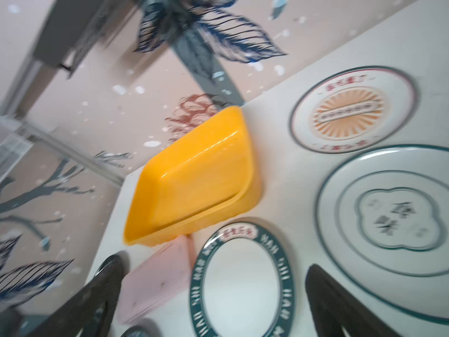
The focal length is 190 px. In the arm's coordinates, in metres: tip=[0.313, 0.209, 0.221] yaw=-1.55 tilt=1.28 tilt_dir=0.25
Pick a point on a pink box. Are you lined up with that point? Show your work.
Pink box: pixel (160, 280)
Where the gripper would land if it went straight down: (323, 314)
Offset right in the image ≈ -0.262 m
Offset up in the image ≈ 0.064 m
Image right, in the arm's axes = (cos(yaw), sin(yaw)) = (cos(-1.55), sin(-1.55)) = (0.021, -1.000)
Image up, in the arm's axes = (-sin(yaw), cos(yaw)) = (1.000, 0.021)
Move = offset right × image right + offset up × image up = -0.262 × (0.021, -1.000) + 0.064 × (1.000, 0.021) = (0.058, 0.263) m
Goal = tip + move = (0.313, 0.209) + (0.058, 0.263) = (0.371, 0.472) m
Length of the move = √(0.058² + 0.263²) = 0.269 m
Lined up (within 0.02 m)? 0.269 ≥ 0.02, so no
